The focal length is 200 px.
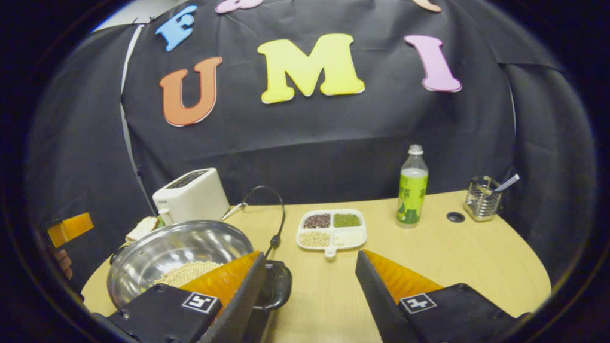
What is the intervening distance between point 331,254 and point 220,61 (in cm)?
81.7

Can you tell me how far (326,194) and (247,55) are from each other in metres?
0.686

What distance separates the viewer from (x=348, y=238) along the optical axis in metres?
0.400

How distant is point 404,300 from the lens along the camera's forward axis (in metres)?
0.062

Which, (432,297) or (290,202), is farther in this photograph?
(290,202)

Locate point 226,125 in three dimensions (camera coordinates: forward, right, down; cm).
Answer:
(67.0, -29.5, -20.2)

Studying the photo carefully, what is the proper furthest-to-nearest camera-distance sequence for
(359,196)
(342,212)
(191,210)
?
(359,196), (342,212), (191,210)

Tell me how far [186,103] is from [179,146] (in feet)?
0.673

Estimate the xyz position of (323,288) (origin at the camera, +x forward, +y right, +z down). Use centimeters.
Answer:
(28.2, 3.2, 23.6)

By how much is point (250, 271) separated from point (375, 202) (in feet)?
1.688

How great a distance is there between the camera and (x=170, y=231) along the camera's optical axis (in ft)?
1.000

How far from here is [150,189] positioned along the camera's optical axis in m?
0.736

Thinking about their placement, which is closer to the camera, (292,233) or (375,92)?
(292,233)

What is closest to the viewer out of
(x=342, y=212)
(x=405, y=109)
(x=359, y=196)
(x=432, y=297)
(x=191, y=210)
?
(x=432, y=297)

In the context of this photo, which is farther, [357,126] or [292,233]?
[357,126]

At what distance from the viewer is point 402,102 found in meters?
0.581

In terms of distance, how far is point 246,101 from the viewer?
2.108 ft

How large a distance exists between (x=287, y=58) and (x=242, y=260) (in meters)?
0.710

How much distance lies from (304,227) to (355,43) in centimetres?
72.4

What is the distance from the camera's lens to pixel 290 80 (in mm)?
611

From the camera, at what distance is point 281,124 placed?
660mm

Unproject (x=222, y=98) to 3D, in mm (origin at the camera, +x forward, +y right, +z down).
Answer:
(638, -313, -319)

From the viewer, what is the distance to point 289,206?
608mm
